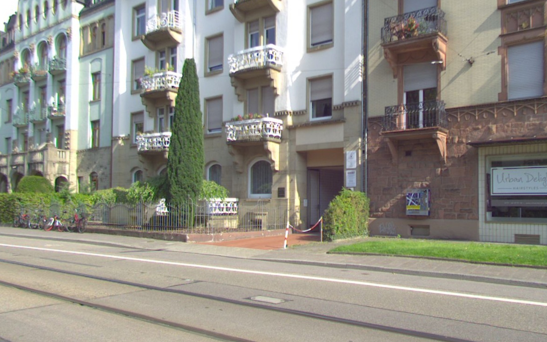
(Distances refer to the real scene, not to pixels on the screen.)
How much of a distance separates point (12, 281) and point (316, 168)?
592 inches

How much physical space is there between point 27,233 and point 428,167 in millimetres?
20218

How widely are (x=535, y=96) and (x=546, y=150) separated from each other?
1.96 m

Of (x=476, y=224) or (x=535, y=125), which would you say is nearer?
(x=535, y=125)

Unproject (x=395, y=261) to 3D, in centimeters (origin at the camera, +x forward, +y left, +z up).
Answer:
(1199, -325, -233)

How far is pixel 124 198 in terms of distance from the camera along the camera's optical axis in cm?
2417

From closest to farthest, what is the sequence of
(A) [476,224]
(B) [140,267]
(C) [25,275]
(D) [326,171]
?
(C) [25,275], (B) [140,267], (A) [476,224], (D) [326,171]

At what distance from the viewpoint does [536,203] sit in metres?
15.4

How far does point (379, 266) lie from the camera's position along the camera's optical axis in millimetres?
11611

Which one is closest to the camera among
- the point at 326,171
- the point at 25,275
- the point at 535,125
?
the point at 25,275

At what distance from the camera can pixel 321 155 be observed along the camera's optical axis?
73.3 ft

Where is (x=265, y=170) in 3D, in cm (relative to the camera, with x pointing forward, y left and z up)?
(2426, 39, 2)

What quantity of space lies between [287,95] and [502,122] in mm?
10118

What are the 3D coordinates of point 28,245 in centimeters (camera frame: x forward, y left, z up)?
(1868, 938, -280)

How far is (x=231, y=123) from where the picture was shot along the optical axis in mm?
24968

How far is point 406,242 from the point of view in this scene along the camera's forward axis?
15777 millimetres

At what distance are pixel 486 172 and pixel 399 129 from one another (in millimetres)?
4002

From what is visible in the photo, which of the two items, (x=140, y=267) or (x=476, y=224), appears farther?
(x=476, y=224)

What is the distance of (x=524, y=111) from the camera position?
15832 mm

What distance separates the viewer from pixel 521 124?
1591cm

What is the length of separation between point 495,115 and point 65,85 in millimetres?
31784

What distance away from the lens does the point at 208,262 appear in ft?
41.9

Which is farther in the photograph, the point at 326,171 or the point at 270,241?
the point at 326,171
